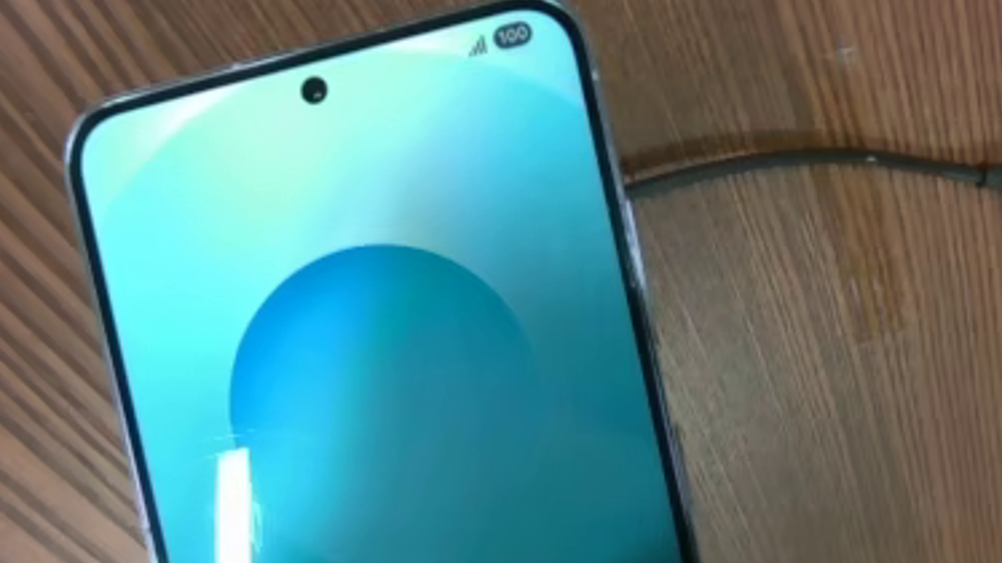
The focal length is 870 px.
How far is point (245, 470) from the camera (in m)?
0.084
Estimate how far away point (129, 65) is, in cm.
17.6
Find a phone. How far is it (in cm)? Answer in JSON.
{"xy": [349, 207], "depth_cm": 7.9}
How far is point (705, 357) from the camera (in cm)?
24.8
